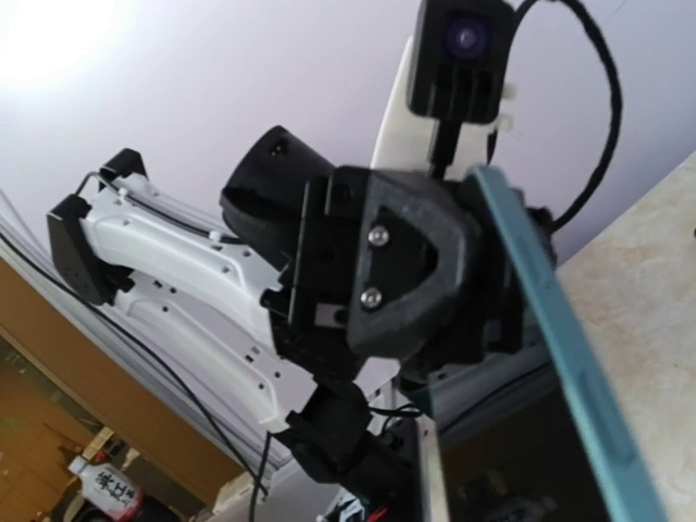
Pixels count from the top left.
Could you estimate how far the point at column 223, row 431 is from the camera?
Answer: Roughly 85.2 cm
i need the depth for the point at column 349, row 385
Answer: Roughly 50.8 cm
Is the point at column 598, row 17 nearer the camera than the point at column 314, row 454 is?
Answer: No
Do you think the point at column 193, row 326 or the point at column 124, row 136 is closer to the camera?
Answer: The point at column 193, row 326
